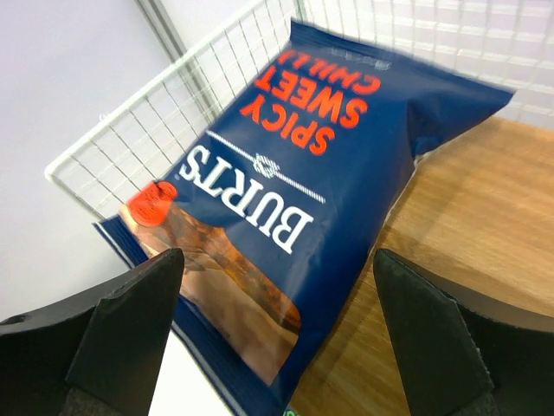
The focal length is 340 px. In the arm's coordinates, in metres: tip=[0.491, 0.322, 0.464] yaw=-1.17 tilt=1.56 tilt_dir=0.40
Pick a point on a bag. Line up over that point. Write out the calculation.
Bag: pixel (273, 205)
Going straight down, the gripper lands at: (276, 255)
Gap right in the picture ~ 0.004 m
Gap up in the picture ~ 0.015 m
Picture right, in the arm's axes = (cos(yaw), sin(yaw)) = (cos(-1.17), sin(-1.17)) = (0.390, -0.921)
Picture up, in the arm's axes = (-sin(yaw), cos(yaw)) = (0.921, 0.390)
Move = gap right * picture right + gap up * picture up = 0.004 * (0.390, -0.921) + 0.015 * (0.921, 0.390) = (0.015, 0.002) m
Goal = tip + move = (0.491, 0.322) + (0.015, 0.002) = (0.506, 0.324) m
Length of the move = sqrt(0.015**2 + 0.002**2) = 0.015 m
Lined up before the move (within 0.02 m)? 0.015 < 0.02, so yes
